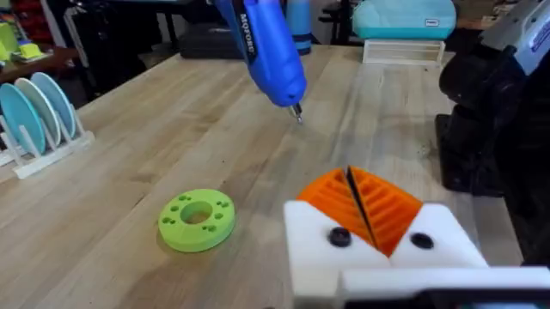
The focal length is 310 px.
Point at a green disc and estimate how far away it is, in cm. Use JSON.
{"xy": [198, 215], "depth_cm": 38.5}
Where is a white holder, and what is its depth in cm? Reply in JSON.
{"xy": [384, 51], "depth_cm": 78.2}
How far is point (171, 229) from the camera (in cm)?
35.1
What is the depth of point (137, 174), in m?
0.467
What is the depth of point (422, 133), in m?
0.525
